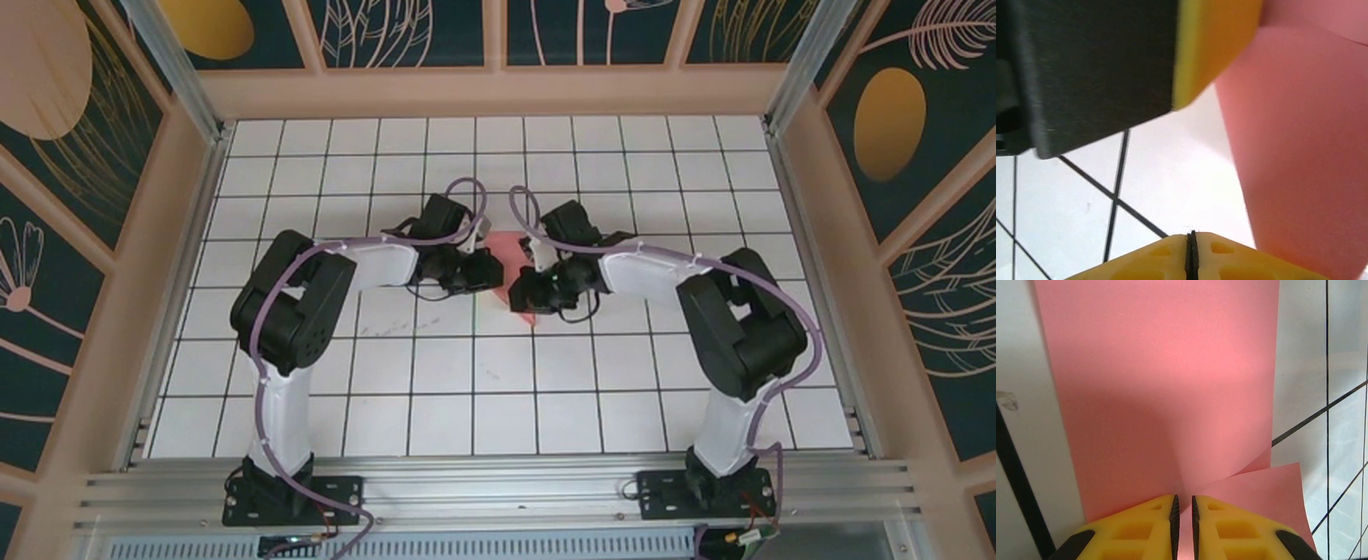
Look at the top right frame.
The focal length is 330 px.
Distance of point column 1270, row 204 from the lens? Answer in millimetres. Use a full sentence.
Measured from the camera, point column 1270, row 204 is 113mm away.
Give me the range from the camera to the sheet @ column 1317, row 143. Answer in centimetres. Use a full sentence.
The camera sees the sheet @ column 1317, row 143 at a depth of 9.8cm.
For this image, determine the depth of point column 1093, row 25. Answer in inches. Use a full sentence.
Point column 1093, row 25 lies at roughly 2.4in from the camera.
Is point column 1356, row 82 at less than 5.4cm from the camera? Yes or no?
no
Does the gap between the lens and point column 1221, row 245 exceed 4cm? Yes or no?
yes
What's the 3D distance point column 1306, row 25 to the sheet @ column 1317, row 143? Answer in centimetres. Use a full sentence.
The straight-line distance between point column 1306, row 25 and the sheet @ column 1317, row 143 is 3.5cm.
